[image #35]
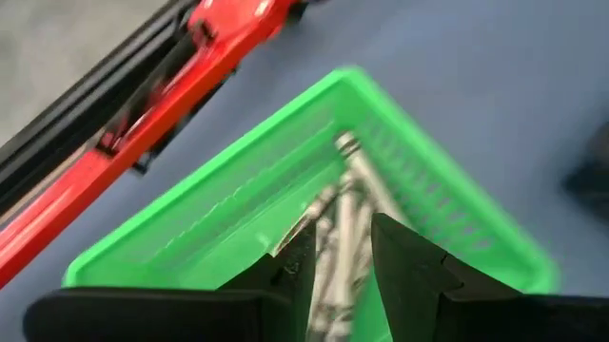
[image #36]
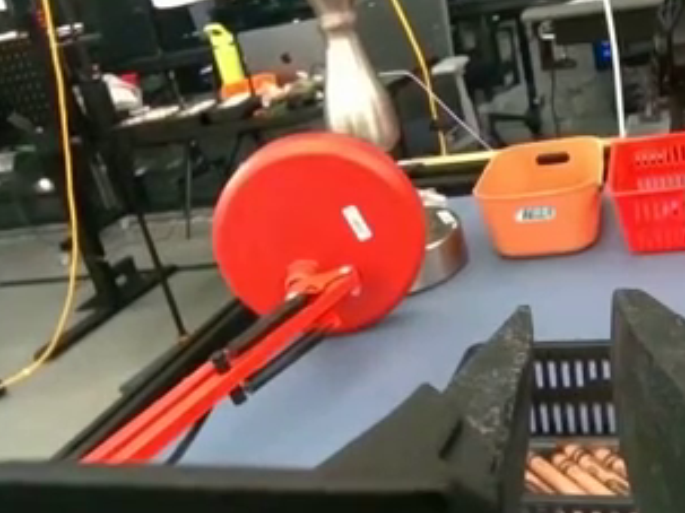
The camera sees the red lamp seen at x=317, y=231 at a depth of 51.4 centimetres.
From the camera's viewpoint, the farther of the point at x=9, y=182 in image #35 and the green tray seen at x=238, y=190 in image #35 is the point at x=9, y=182 in image #35.
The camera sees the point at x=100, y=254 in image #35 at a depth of 12.8 centimetres.
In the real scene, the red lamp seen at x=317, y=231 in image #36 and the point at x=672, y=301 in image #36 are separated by 24.6 centimetres, point to point.
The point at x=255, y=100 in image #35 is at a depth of 20.7 centimetres.
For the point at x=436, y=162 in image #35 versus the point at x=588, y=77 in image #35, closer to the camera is the point at x=436, y=162 in image #35.
